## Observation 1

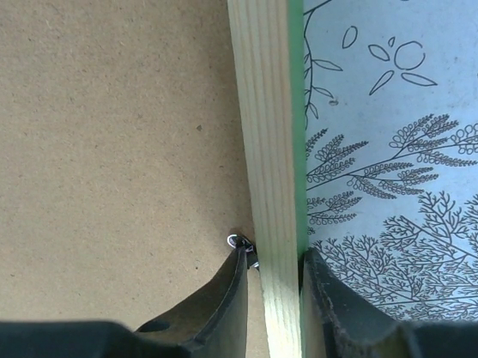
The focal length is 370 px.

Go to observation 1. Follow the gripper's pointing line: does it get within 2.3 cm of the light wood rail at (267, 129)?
No
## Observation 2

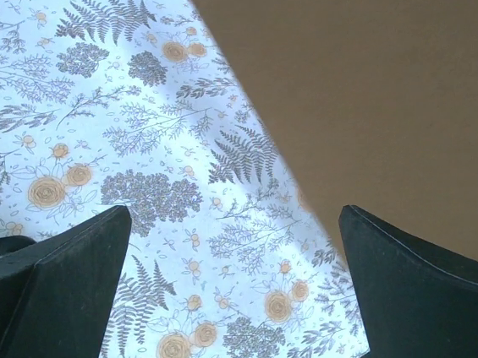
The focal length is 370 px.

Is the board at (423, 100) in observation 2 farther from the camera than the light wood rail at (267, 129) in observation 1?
Yes
